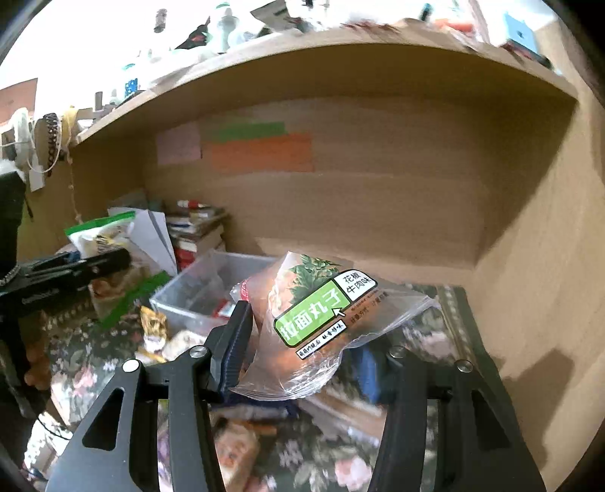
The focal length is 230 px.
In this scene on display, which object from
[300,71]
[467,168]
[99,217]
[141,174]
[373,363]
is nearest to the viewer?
[373,363]

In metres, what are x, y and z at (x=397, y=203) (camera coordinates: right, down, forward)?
(0.167, -0.079, 0.355)

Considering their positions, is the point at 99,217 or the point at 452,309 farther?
the point at 99,217

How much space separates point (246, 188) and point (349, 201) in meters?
0.196

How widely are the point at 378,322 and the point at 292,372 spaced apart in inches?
1.63

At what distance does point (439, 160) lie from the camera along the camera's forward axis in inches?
11.73

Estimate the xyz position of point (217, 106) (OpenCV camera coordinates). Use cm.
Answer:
(-13.0, -23.9, 31.8)

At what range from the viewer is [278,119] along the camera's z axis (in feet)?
1.160

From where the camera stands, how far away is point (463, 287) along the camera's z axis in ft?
1.192

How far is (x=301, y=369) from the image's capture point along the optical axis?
88mm

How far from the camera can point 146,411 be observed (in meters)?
0.052

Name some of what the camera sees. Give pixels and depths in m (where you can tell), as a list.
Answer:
- green label [314, 314]: 0.091 m
- floral cloth [83, 363]
- wooden side wall [537, 265]
- clear plastic bin [200, 288]

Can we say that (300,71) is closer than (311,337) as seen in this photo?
No

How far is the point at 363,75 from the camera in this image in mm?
194

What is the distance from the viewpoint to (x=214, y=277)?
0.412 m

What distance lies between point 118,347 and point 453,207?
57.9 centimetres

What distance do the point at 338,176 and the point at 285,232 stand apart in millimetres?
151

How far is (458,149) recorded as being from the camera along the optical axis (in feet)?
0.908
